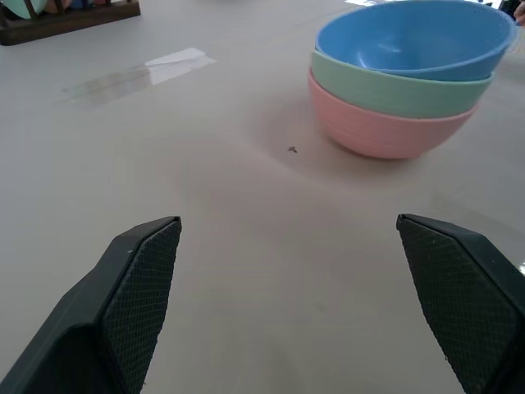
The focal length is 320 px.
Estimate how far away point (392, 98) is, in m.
0.205
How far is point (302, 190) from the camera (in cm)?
23.5
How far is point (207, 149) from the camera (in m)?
0.268
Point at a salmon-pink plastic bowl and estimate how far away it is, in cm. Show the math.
Location: (381, 130)
Edges: (314, 107), (448, 137)
Span in pixels = sqrt((448 - 314)^2 + (137 - 107)^2) = 137 px
Physical span: about 9.8 cm
Depth = focal length * physical span / span in pixels = 320 * 9.8 / 137 = 22.9 cm
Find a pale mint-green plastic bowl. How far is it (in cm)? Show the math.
Location: (394, 89)
Edges: (314, 77), (476, 101)
Span in pixels = sqrt((476 - 314)^2 + (101 - 77)^2) = 164 px
Physical span: about 10.9 cm
Depth = focal length * physical span / span in pixels = 320 * 10.9 / 164 = 21.3 cm
